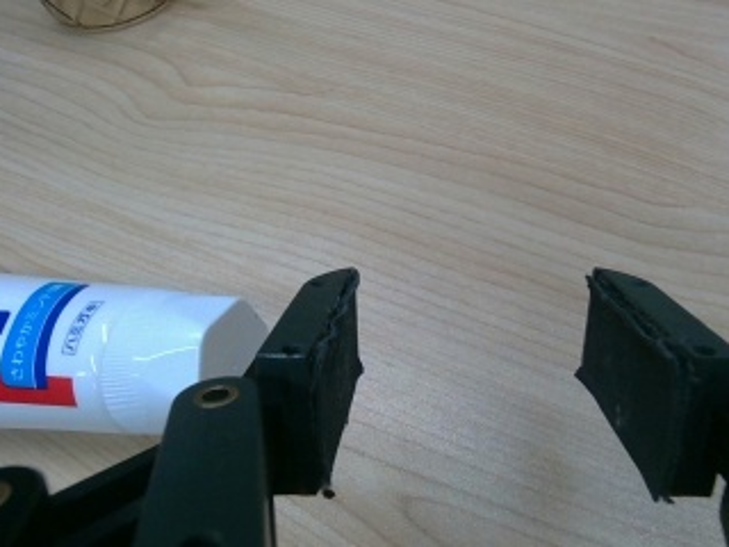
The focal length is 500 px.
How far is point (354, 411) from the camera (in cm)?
14.6
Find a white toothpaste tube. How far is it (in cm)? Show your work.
Position in the image: (76, 356)
Edge pixels: (99, 430), (109, 285)
Size in pixels = √((109 − 99)² + (430 − 285)²) = 145 px
Physical size ≈ 3.7 cm
Depth = focal length × physical size / size in pixels = 500 × 3.7 / 145 = 12.8 cm
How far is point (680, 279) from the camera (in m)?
0.163
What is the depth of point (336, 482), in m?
0.136
